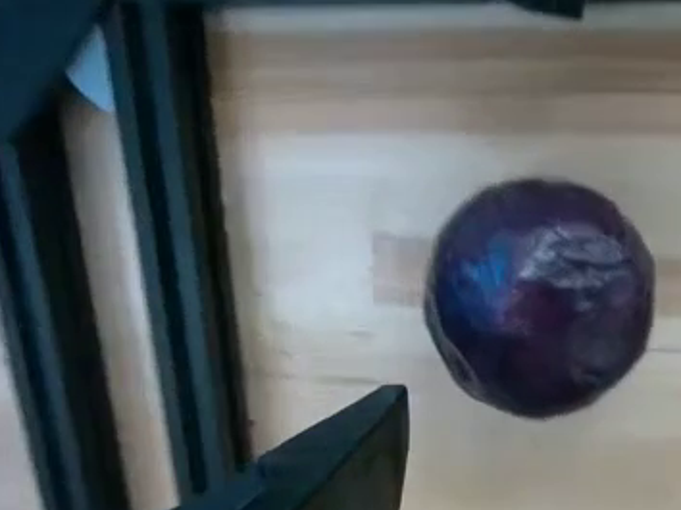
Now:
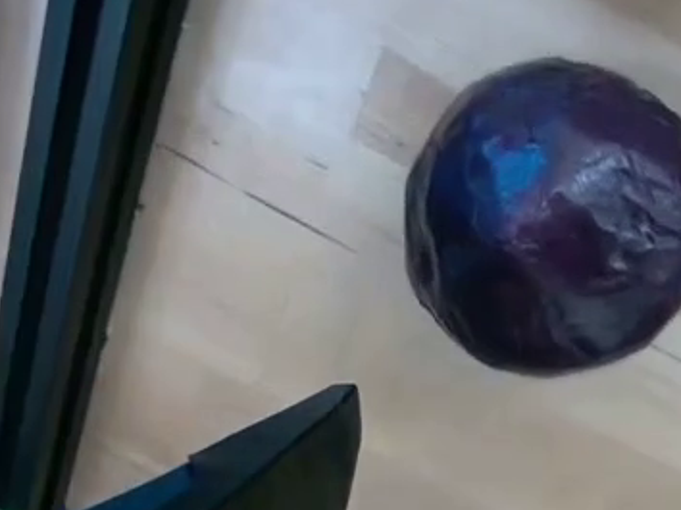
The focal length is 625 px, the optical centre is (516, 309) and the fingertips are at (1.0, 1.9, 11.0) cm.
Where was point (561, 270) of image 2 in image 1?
[548, 328]
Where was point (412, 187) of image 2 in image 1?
[429, 319]
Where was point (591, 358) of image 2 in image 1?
[603, 379]
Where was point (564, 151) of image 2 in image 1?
[511, 249]
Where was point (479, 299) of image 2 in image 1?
[506, 373]
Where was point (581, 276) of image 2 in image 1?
[563, 325]
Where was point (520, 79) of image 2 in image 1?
[466, 215]
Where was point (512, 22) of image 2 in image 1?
[443, 176]
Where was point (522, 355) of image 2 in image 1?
[554, 398]
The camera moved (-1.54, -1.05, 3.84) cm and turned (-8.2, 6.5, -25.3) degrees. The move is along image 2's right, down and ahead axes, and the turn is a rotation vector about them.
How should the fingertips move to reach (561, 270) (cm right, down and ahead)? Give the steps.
Same point in image 1: (548, 328)
Lens distortion: small
With the camera's turn undone = (548, 328) rotated by (8.2, -6.5, 25.3) degrees = (487, 237)
Shift in x = 487 − 561 = -74 px
Pixels from centre = 487 − 516 = -29 px
Depth = (focal length × move right − pixels from centre × move ahead) ÷ shift = (625 × (-1.54) − (-29) × 3.84) ÷ (-74) = (-962.5 − (-111.36)) ÷ (-74) = -851.14 ÷ (-74) = 11.5 cm
Right of the camera = (x − centre x) × depth ÷ focal length = (561 − 516) × 11.5 ÷ 625 = 0.8 cm
Down from the camera = (y − centre y) × depth ÷ focal length = (270 − 309) × 11.5 ÷ 625 = -0.7 cm
From the fingertips = (right, down, depth) − fingertips = (0.8, -0.7, 11.5) − (1.0, 1.9, 11.0) = (-0.2, -2.6, 0.5) cm
Between the fingers? no
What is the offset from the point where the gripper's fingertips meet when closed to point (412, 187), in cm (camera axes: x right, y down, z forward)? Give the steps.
Same point in image 1: (429, 319)
Lens distortion: small
With the camera's turn undone = (429, 319) rotated by (8.2, -6.5, 25.3) degrees = (380, 176)
Shift in x = 380 − 412 = -32 px
Pixels from centre = 380 − 516 = -136 px
Depth = (focal length × move right − pixels from centre × move ahead) ÷ shift = (625 × (-1.54) − (-136) × 3.84) ÷ (-32) = (-962.5 − (-522.24)) ÷ (-32) = -440.26 ÷ (-32) = 13.8 cm
Right of the camera = (x − centre x) × depth ÷ focal length = (412 − 516) × 13.8 ÷ 625 = -2.3 cm
Down from the camera = (y − centre y) × depth ÷ focal length = (187 − 309) × 13.8 ÷ 625 = -2.7 cm
From the fingertips = (right, down, depth) − fingertips = (-2.3, -2.7, 13.8) − (1.0, 1.9, 11.0) = (-3.3, -4.6, 2.8) cm
Between the fingers? no
